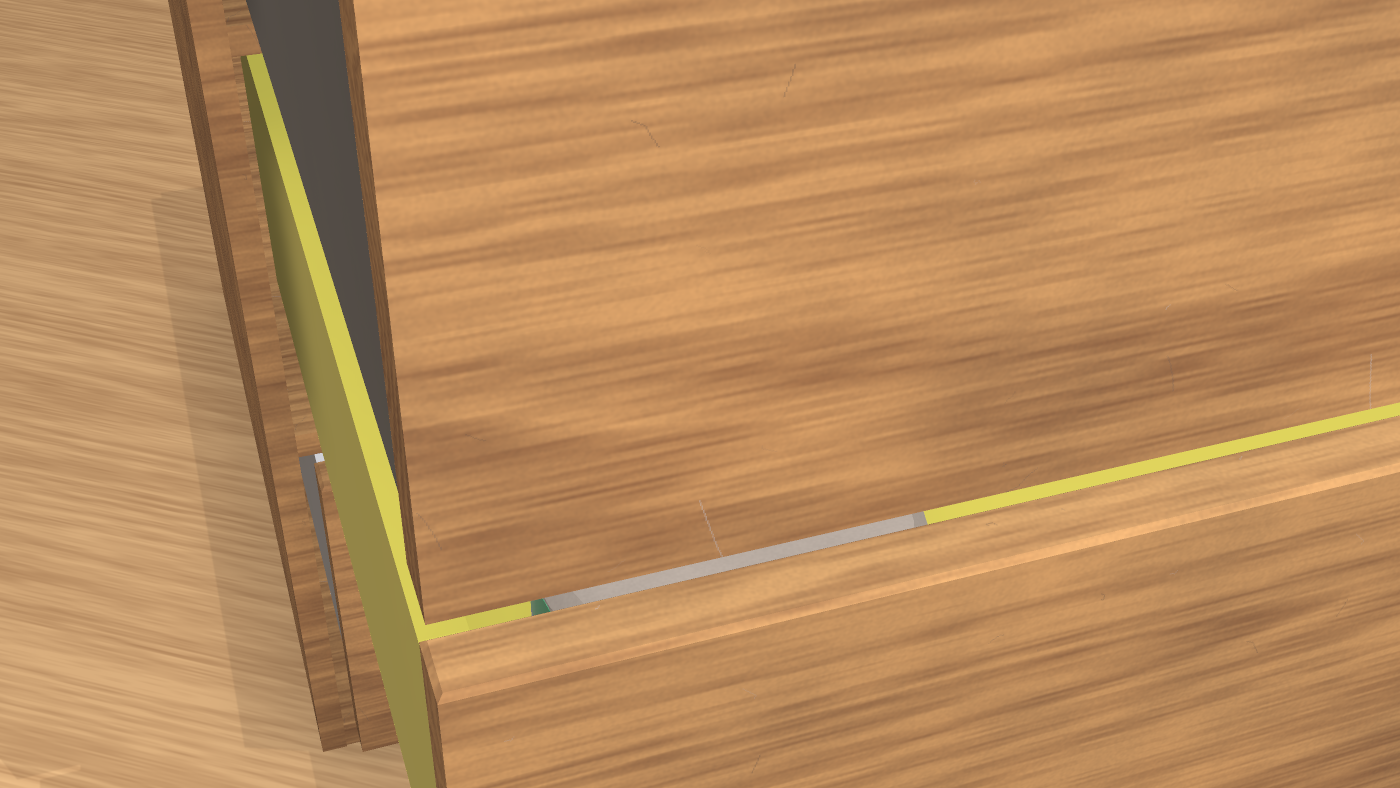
Would you say point (1102, 684) or point (276, 245) is farther from the camera?
Point (276, 245).

the depth at point (1367, 70), in mm?
213 mm.

How far from point (350, 653) is point (441, 623), in mm?
214 mm.

Distance between point (325, 14) and point (633, 647) please
In mm, please.
93 mm.

Measure how far point (276, 245) and point (1102, 684) are from each other. In mm, please.
263 mm.

